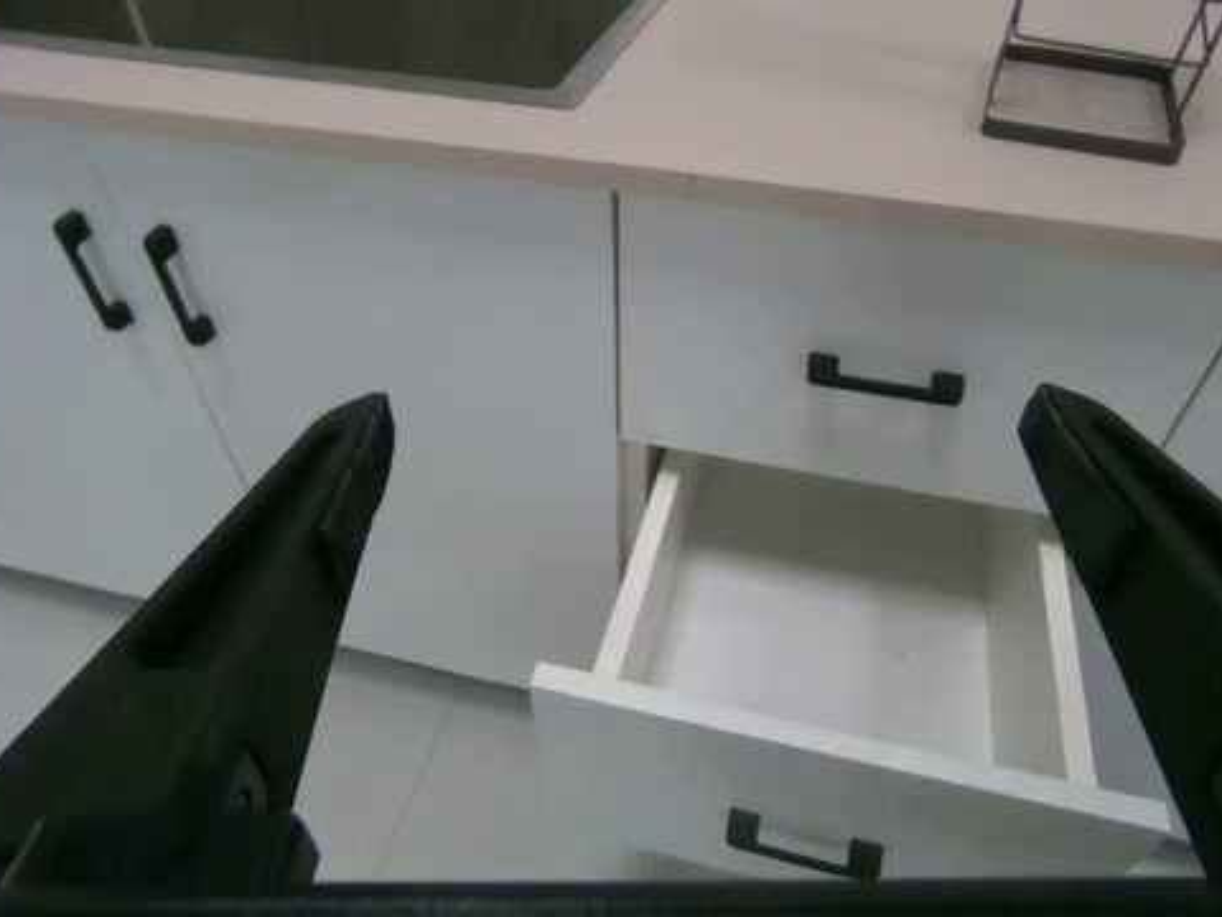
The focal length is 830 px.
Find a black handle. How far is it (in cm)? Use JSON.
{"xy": [744, 826], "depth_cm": 55.7}
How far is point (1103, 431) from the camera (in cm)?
11.6
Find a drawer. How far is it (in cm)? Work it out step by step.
Position in the image: (754, 289)
Opposite edges: (622, 323), (1187, 399)
Size in pixels = sqrt((1187 - 622)**2 + (399 - 323)**2) = 570 px
Actual size ~ 36.9 cm
Depth = focal length * actual size / size in pixels = 830 * 36.9 / 570 = 53.7 cm
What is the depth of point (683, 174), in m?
0.478
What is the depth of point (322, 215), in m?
0.575
